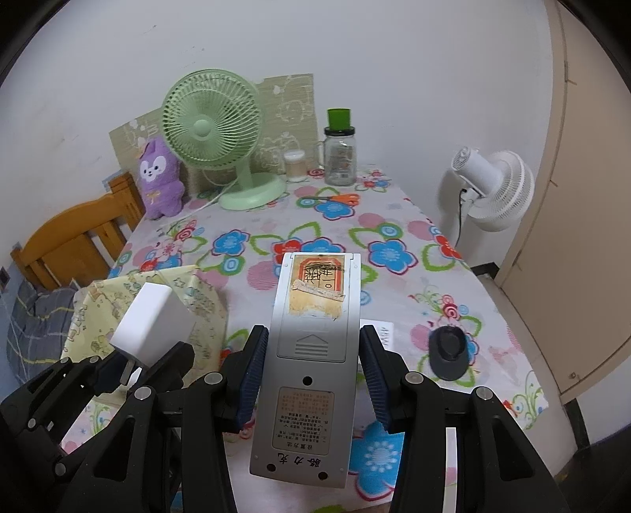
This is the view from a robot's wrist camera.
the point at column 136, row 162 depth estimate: 51.7 cm
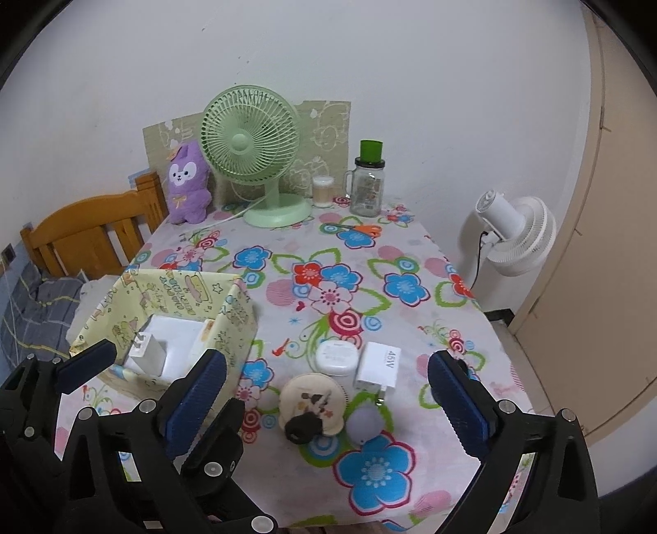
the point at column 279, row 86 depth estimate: 49.3 cm
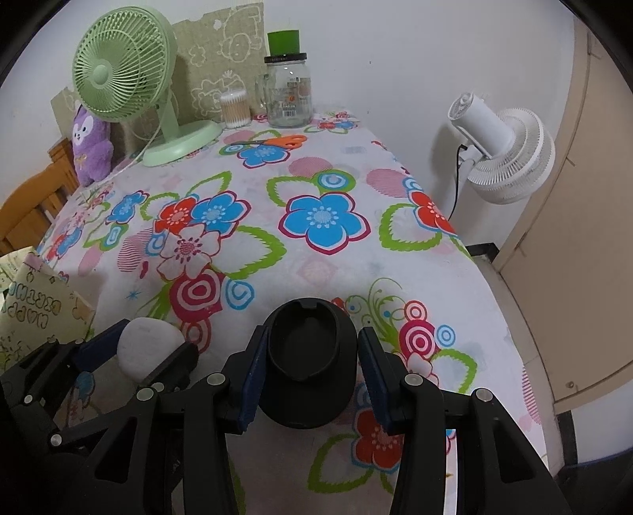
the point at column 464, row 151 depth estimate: 44.6 cm
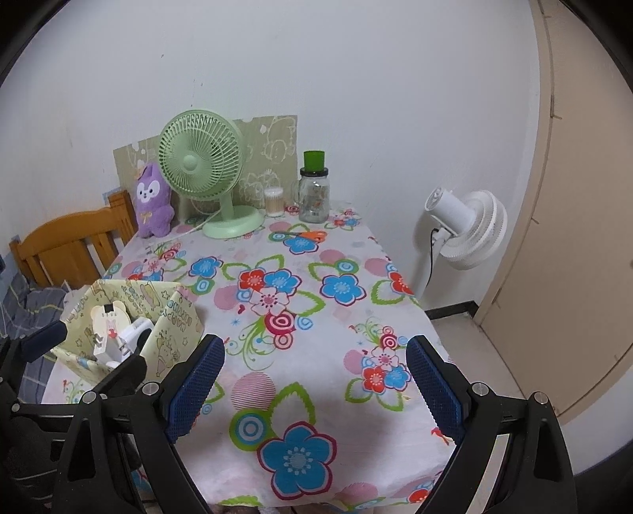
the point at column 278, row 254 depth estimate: 51.7 cm
